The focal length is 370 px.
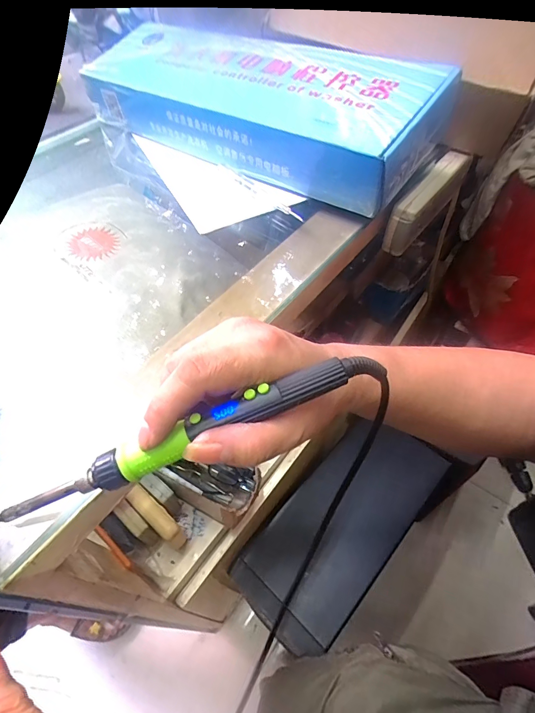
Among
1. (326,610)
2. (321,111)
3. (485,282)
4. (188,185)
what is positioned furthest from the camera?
(485,282)

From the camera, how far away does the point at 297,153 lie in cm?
37.7

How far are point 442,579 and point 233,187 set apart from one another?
1.094 m

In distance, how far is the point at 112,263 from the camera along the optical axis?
49.7 cm

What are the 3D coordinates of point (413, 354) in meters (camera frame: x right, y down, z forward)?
(0.120, -0.002, 0.309)

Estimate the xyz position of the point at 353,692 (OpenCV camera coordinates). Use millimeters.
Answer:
(88, 342, 381)

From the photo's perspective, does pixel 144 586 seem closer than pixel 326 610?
Yes

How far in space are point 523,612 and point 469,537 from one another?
0.190m

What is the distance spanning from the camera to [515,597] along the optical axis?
961 millimetres

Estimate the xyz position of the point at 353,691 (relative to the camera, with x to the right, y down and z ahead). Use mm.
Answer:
(87, 342, 382)

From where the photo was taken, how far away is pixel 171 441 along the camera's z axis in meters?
0.202

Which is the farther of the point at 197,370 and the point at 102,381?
the point at 102,381

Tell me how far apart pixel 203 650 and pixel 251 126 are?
3.409 ft

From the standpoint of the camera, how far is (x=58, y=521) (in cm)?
23.0

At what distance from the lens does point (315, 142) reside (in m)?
0.352

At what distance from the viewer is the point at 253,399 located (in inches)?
8.02

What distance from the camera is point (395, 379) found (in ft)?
0.933

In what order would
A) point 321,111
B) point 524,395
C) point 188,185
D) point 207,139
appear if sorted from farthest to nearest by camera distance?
point 188,185 → point 207,139 → point 321,111 → point 524,395

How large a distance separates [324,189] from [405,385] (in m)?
0.224

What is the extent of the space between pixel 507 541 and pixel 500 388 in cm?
98.4

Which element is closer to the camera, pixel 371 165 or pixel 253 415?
pixel 253 415

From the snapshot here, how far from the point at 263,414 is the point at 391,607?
1.018 meters

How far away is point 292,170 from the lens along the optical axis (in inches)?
15.64
